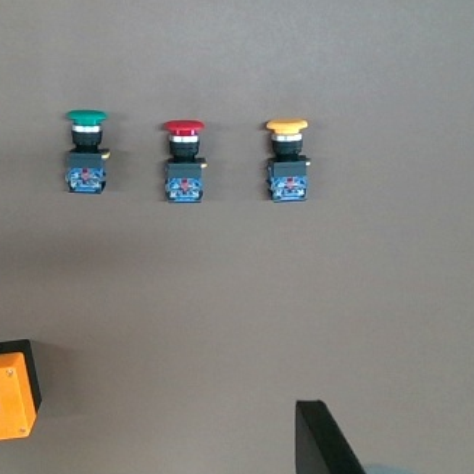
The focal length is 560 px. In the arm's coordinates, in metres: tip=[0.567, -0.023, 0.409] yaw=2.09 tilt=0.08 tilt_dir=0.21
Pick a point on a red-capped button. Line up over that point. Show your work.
Red-capped button: at (181, 126)
Going straight down, the gripper lands at: (162, 188)
Error right in the picture ≈ 0.020 m
Error up in the picture ≈ 0.063 m
Picture right, in the arm's axes = (cos(yaw), sin(yaw)) = (cos(2.09), sin(2.09)) = (-0.496, 0.868)
Picture up, in the arm's axes = (-sin(yaw), cos(yaw)) = (-0.868, -0.496)
Move = error right × picture right + error up × picture up = 0.020 × (-0.496, 0.868) + 0.063 × (-0.868, -0.496) = (-0.065, -0.014) m
New position = tip + move = (0.567, -0.023) + (-0.065, -0.014) = (0.502, -0.037) m
Distance to move = √((-0.065)² + (-0.014)²) = 0.066 m
Lined up before the move (within 0.02 m)? 0.066 ≥ 0.02, so no
